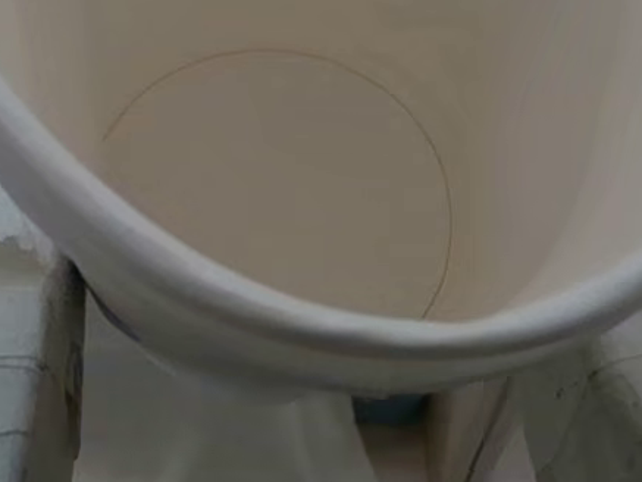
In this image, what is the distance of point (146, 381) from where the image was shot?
2.375 feet

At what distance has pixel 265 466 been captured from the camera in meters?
0.74

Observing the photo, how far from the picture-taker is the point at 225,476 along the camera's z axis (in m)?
0.74

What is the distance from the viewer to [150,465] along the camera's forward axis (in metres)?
0.74

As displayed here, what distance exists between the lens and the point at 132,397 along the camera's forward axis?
737 millimetres
